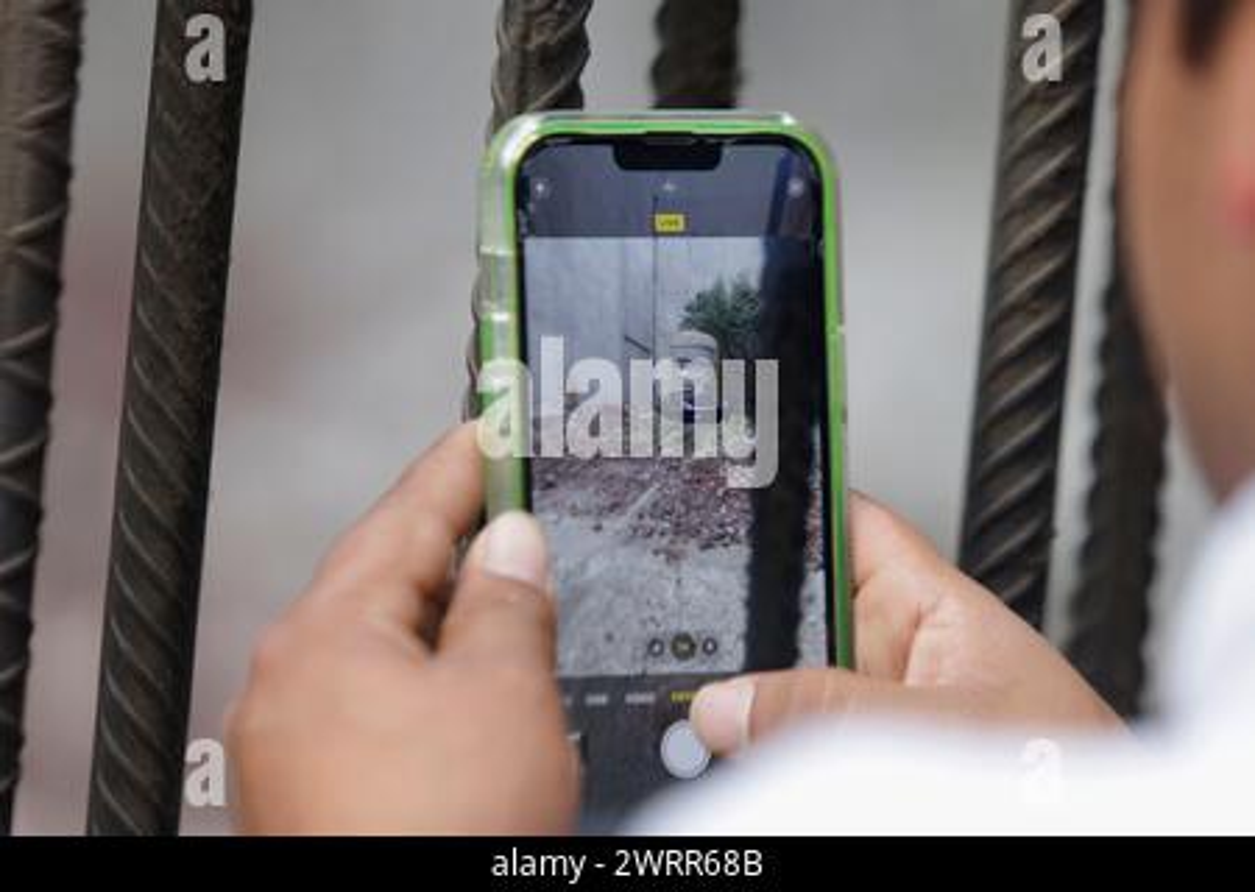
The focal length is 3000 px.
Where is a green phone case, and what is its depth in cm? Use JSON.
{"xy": [508, 296], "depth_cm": 63.4}
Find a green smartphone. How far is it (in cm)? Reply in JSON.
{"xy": [667, 413], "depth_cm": 64.4}
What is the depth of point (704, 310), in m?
0.646
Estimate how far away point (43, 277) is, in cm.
73.1
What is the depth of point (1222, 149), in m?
0.510
